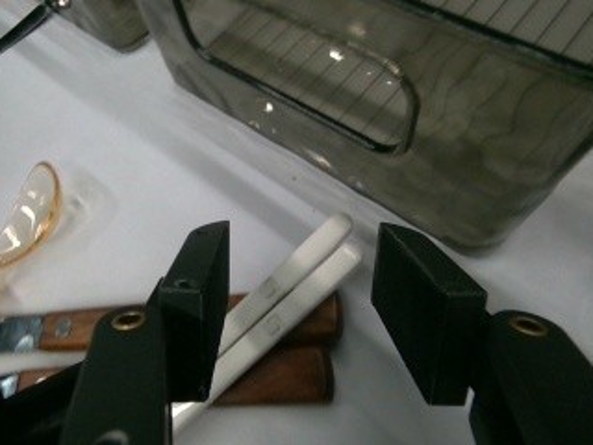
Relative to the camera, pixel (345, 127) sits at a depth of 12.0 centimeters.
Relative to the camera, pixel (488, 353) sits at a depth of 6.3 centimeters.
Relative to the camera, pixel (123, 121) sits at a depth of 17.2 centimeters.
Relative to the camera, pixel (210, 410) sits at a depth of 11.9 centimeters.
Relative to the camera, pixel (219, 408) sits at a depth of 11.8 centimeters.
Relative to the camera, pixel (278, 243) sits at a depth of 13.9 centimeters.
